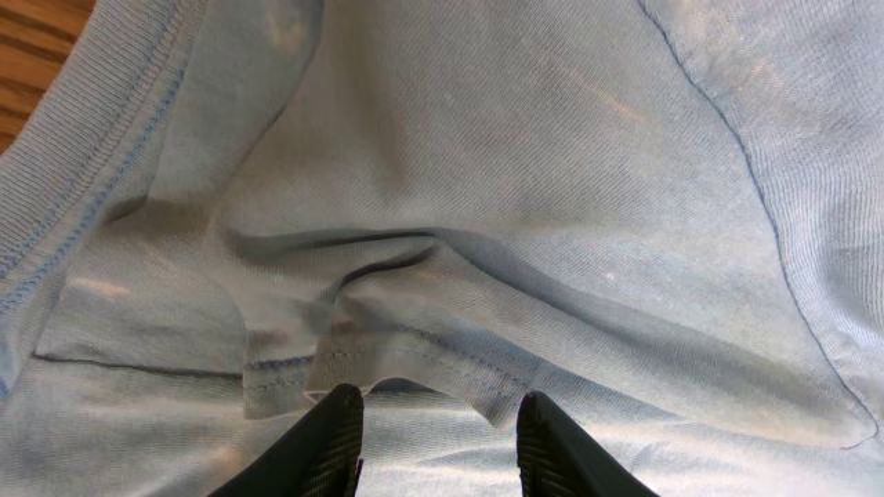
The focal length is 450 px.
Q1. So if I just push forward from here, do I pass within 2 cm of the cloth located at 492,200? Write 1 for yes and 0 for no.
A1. 0

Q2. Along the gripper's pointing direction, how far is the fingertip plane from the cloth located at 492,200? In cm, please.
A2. 2.9

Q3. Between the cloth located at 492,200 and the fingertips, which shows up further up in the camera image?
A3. the cloth located at 492,200

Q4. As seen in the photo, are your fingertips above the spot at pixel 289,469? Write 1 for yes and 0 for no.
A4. 1

